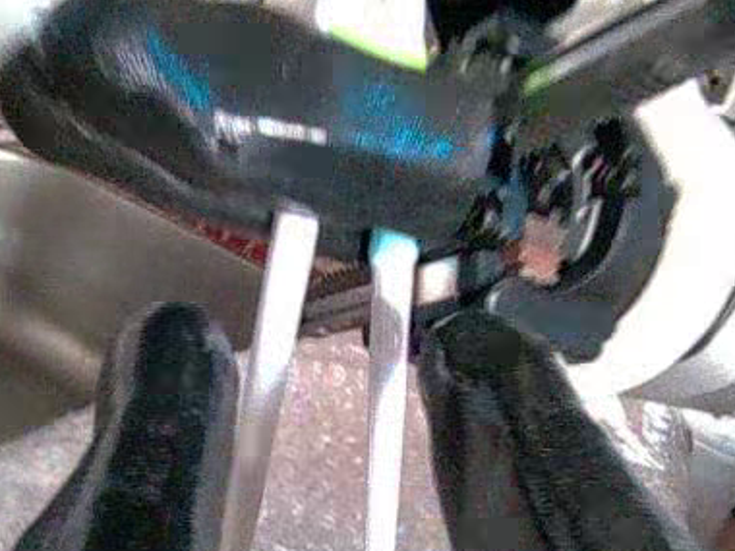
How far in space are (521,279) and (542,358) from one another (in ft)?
0.149

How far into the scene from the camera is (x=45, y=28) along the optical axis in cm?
8.3

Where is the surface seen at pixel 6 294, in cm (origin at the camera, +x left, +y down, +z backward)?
(27.4, 1.4, -56.1)

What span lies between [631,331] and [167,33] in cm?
10.4

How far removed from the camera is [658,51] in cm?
11.9

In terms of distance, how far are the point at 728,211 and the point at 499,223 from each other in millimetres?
53

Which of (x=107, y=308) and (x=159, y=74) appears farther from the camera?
(x=107, y=308)

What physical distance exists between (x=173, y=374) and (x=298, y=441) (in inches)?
6.80

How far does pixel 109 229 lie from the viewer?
55.1 cm

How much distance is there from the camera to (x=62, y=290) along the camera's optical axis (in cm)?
56.5

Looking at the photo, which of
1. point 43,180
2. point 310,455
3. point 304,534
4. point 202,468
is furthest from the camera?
point 43,180

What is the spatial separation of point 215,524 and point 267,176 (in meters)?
0.043

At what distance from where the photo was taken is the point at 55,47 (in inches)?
3.21

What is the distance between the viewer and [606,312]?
0.146 m

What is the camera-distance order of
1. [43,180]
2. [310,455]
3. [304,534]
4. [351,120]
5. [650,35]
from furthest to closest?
[43,180] → [310,455] → [304,534] → [650,35] → [351,120]

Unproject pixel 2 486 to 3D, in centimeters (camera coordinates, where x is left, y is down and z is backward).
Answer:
(8.4, 4.8, -16.7)

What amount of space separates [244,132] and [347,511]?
0.163 metres

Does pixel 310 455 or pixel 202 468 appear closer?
pixel 202 468

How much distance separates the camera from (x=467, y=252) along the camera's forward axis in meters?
0.128

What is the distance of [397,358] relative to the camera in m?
0.110

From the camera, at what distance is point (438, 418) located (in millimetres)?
94

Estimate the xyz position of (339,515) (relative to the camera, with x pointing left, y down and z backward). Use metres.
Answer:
(0.008, 0.070, -0.223)

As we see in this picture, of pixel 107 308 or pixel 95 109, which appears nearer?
pixel 95 109
